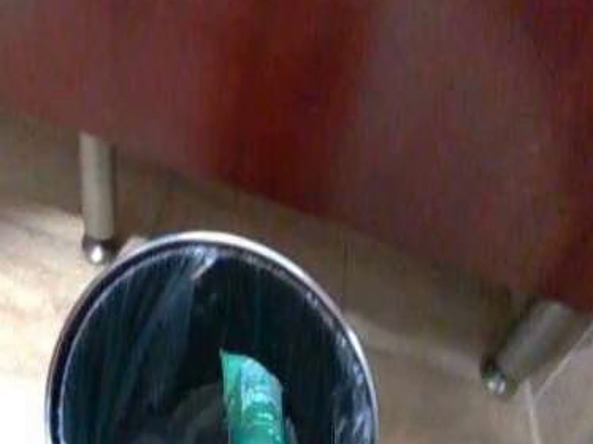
Prompt: Relative to the camera, is the point at (500,159) farther off than the trash bin at pixel (102,365)? Yes or no?
Response: yes

Prompt: Relative to the camera, is the point at (590,7) farther off than the point at (330,251)? Yes or no?
Response: no

Prompt: Relative to the camera, is the point at (533,425) farther off than the point at (316,154)? Yes or no?
Response: yes

Prompt: Looking at this photo, what's the depth of the point at (206,35)? [mm]
Response: 505

Prompt: If I'm looking through this camera, how far away is the point at (216,56)? [mm]
Response: 516

